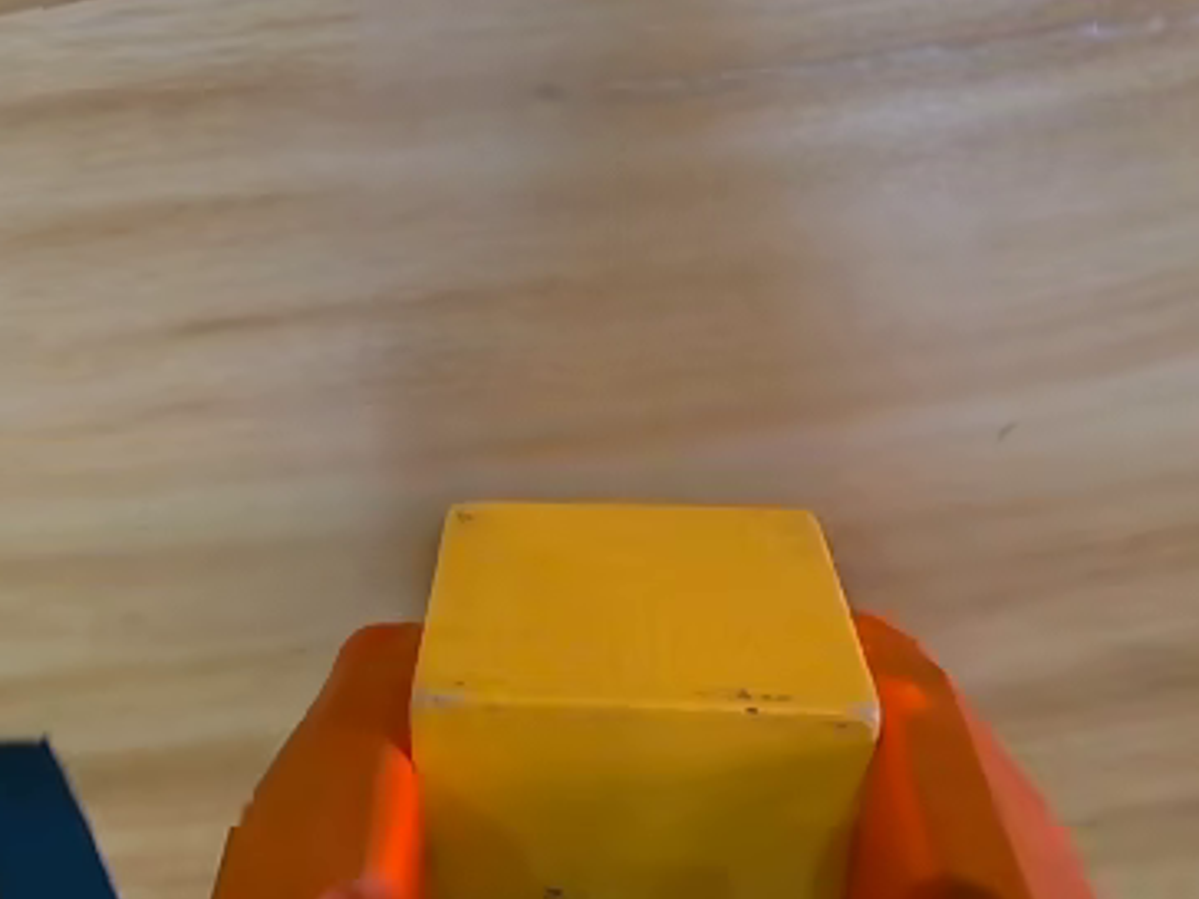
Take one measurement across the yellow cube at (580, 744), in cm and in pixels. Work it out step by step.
True size ≈ 4.1 cm
Endpoints: (413, 744), (877, 744)
Size in the image = 877 − 413 = 464 px
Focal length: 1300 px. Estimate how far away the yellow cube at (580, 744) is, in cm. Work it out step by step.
Distance = focal length × true size / size in the image = 1300 × 4.1 / 464 = 11.5 cm
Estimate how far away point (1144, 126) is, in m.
0.131
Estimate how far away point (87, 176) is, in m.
0.138
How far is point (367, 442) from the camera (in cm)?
15.3
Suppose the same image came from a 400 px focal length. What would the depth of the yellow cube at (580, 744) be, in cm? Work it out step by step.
Distance = focal length × true size / size in the image = 400 × 4.1 / 464 = 3.5 cm
